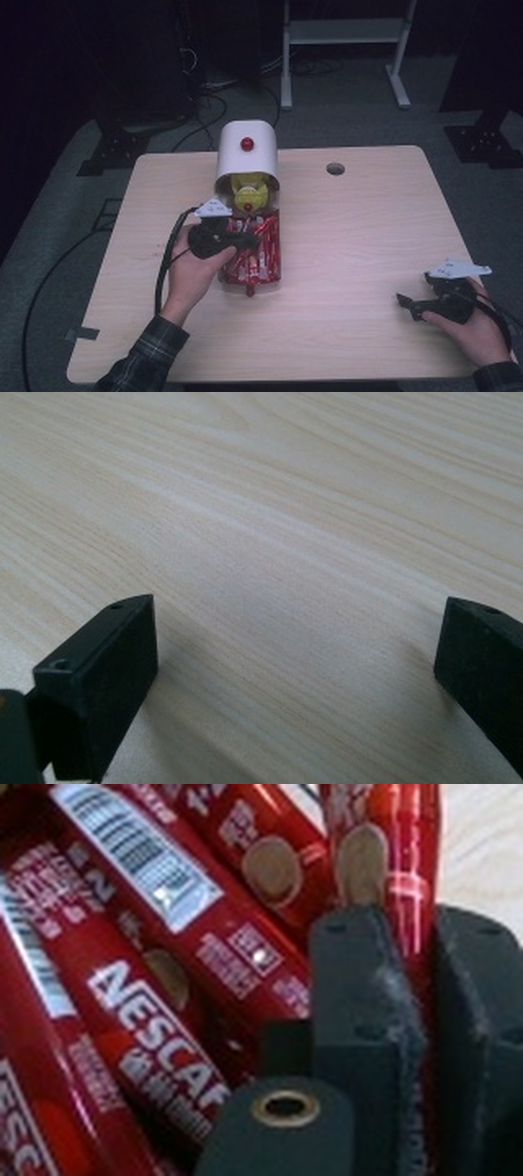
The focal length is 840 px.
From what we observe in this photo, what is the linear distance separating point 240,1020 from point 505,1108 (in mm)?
79

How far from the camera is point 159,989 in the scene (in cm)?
15.2

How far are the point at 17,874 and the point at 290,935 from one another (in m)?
0.053

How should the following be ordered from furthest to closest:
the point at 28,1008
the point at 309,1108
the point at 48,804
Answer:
the point at 48,804 > the point at 28,1008 > the point at 309,1108

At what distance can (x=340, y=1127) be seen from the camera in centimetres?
6.9

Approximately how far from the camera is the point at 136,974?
0.499 ft

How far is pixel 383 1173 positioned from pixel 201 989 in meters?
0.079

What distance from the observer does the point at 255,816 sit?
0.549 ft

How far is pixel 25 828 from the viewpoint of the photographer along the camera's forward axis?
165 millimetres

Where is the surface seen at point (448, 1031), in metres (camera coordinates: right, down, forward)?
(0.020, 0.006, 0.090)

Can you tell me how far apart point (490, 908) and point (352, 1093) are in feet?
0.650

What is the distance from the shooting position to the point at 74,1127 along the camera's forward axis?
0.398ft

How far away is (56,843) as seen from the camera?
6.43 inches

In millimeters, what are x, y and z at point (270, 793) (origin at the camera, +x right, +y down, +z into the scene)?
(2, -38, 167)

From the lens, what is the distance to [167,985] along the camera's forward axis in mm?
155

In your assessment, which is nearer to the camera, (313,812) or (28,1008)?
(28,1008)

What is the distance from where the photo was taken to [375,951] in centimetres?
9.4

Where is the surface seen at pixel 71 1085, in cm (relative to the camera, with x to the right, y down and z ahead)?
(-2.8, 1.5, 12.7)

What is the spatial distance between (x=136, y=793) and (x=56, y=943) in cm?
4.0

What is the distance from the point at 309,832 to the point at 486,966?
8.2cm

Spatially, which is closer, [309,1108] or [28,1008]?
[309,1108]

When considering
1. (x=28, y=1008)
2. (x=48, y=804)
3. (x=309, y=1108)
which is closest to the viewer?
(x=309, y=1108)
